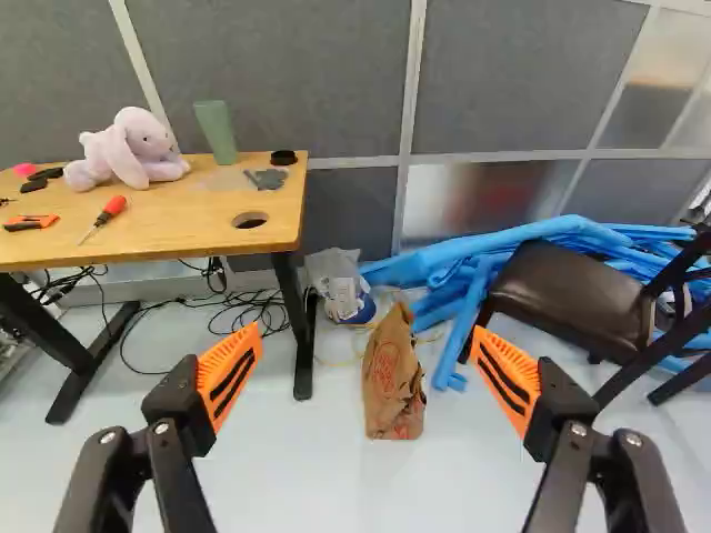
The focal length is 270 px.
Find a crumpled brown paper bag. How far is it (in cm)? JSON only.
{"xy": [391, 379], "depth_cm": 87.1}
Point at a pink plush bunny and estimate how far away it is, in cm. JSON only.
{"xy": [128, 150], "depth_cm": 64.8}
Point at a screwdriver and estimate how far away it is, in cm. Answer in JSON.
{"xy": [103, 218], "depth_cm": 57.2}
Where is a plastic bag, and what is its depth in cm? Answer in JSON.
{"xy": [342, 287], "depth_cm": 110.6}
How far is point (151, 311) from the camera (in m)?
1.301
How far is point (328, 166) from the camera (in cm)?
104.8
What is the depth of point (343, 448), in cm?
87.1
